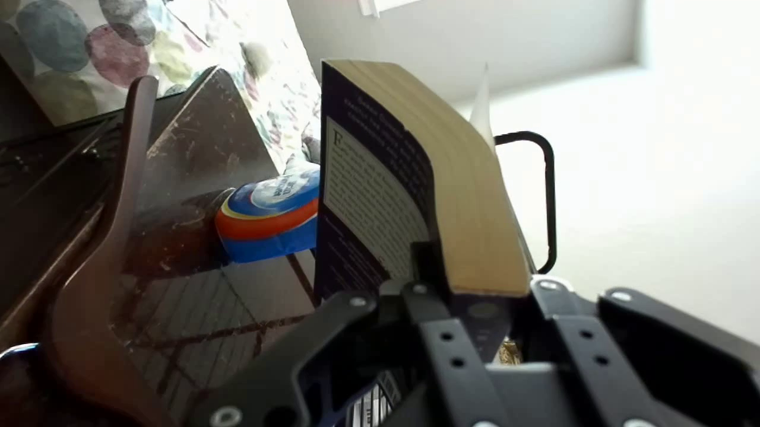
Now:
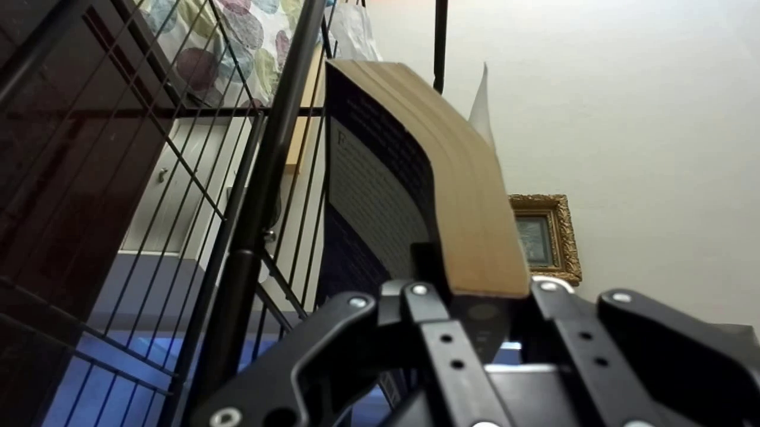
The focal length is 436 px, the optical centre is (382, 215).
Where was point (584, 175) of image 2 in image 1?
[669, 291]
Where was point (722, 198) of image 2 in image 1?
out of view
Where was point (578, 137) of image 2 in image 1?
[648, 256]
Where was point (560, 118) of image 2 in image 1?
[623, 242]
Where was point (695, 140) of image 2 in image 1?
out of view
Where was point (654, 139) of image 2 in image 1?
[723, 245]
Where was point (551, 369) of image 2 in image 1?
on the gripper
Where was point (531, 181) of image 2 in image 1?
hidden
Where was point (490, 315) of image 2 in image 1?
on the gripper
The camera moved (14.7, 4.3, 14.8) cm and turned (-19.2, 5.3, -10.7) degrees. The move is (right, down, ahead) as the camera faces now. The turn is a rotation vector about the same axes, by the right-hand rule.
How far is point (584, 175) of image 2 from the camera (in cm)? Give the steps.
In image 1: (669, 291)
Lens distortion: small
With the camera's turn undone = (669, 291) rotated by (19.2, -5.3, 10.7) degrees = (605, 189)
Parallax in x = 605 - 584 = 21 px
Pixels from centre = 605 - 382 = 223 px
Depth = (focal length * move right - pixels from centre * move ahead) / parallax = (436 * 14.7 - 223 * 14.8) / 21 = (6409.2 - 3300.4) / 21 = 3108.8 / 21 = 148.0 cm
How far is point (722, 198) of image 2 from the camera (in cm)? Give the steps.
In image 1: out of view, so can't triangulate
Depth ~ 137.2 cm
